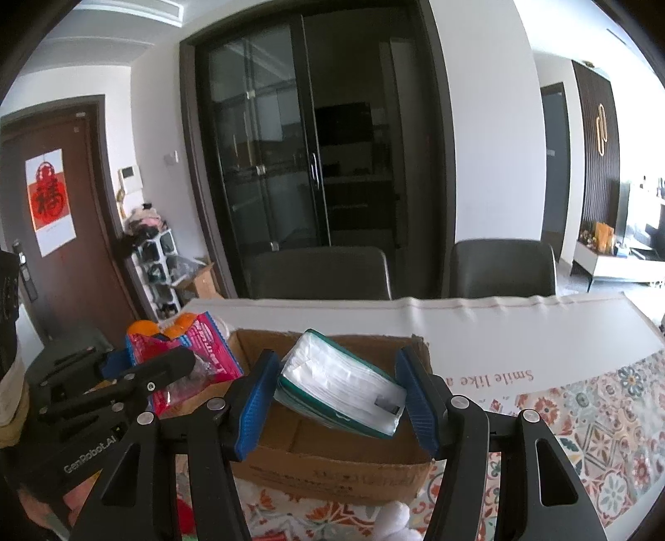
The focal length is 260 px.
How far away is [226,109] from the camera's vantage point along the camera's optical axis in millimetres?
1207

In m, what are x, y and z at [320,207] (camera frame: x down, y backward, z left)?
(-0.464, -1.446, 0.094)

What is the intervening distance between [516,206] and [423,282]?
0.818 meters

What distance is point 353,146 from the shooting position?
285.4cm

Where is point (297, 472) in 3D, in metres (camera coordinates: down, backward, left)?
(0.157, -0.173, 0.032)

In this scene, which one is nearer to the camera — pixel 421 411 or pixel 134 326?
pixel 421 411

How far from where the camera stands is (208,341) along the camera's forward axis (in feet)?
0.538

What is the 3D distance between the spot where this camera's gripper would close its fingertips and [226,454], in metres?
0.079

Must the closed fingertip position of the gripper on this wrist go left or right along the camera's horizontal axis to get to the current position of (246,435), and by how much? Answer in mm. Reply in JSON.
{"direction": "left", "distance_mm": 30}

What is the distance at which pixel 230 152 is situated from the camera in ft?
4.445

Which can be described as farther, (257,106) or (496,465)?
(257,106)

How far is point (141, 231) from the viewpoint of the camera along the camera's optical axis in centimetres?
133.5

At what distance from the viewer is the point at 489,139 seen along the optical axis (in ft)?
3.235

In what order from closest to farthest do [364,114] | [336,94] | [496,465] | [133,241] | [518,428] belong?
[518,428]
[496,465]
[133,241]
[336,94]
[364,114]

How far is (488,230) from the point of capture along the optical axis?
1225 mm

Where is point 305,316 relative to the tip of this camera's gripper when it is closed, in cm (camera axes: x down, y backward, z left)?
(3.3, -45.9, 7.2)

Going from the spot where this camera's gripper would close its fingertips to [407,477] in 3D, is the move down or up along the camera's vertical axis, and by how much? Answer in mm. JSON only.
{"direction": "down", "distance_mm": 104}

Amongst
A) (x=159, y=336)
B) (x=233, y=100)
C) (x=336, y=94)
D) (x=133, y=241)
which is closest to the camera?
(x=159, y=336)

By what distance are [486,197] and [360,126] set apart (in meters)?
2.219

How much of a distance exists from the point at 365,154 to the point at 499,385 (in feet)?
10.241

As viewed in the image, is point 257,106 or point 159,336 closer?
point 159,336

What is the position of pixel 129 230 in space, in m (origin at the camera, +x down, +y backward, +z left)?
(-0.397, -1.337, 1.461)

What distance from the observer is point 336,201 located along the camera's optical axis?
124.88 inches

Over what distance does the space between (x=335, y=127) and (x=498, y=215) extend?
2408 mm

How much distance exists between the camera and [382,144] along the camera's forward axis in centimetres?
278.9

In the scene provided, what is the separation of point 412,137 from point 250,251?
1.275 meters

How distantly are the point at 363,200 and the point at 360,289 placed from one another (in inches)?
107.51
